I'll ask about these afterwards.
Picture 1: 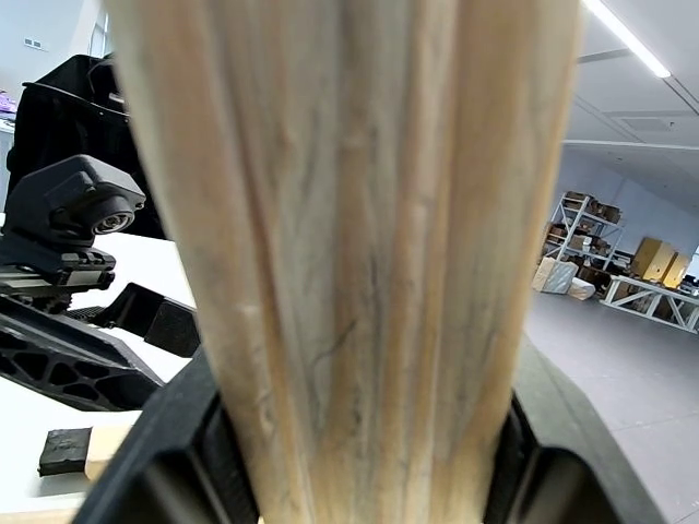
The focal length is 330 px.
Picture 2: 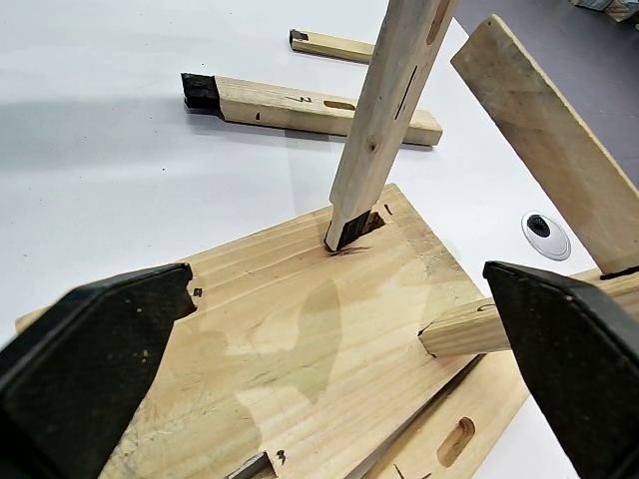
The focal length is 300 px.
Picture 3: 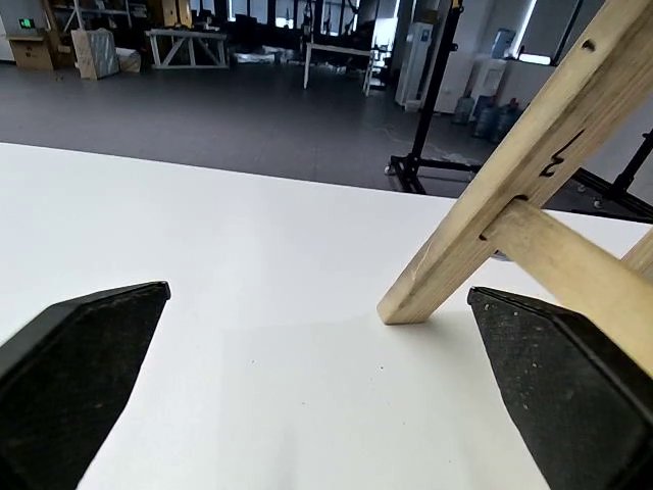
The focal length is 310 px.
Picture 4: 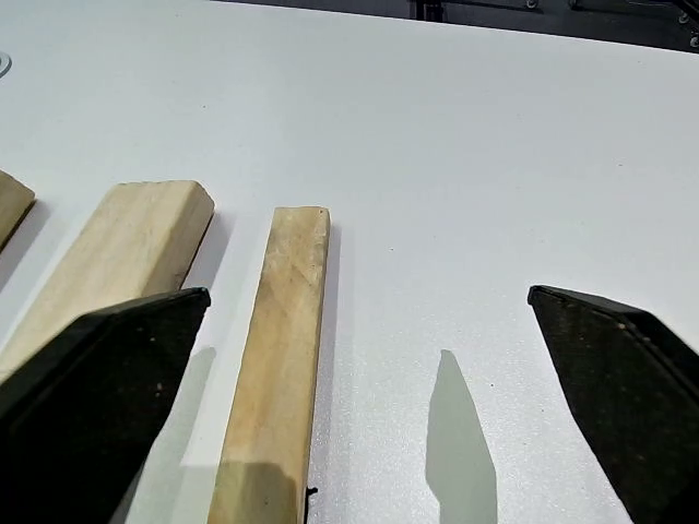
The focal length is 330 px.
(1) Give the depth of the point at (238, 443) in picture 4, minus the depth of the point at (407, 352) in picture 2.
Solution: -3.0in
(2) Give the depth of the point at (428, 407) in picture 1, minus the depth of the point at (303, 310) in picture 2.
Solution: -4.5in
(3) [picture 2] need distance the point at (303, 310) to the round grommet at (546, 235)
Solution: about 11.0in
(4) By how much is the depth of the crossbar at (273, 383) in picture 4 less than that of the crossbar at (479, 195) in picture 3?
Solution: 2.3in
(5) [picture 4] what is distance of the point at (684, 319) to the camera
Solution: about 5.7in
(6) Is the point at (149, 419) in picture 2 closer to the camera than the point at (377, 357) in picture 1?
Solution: no
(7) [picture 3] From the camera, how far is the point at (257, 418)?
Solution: about 6.8in
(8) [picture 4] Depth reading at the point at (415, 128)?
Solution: about 8.2in
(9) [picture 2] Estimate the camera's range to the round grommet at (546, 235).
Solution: about 12.2in
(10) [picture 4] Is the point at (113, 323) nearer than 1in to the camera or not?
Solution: no
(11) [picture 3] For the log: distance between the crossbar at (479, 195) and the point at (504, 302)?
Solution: about 4.2in
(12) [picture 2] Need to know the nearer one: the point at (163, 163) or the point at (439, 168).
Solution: the point at (163, 163)
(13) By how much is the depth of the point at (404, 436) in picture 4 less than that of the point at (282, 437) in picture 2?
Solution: 0.9in
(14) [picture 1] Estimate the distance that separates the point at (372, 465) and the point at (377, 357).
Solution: about 0.9in
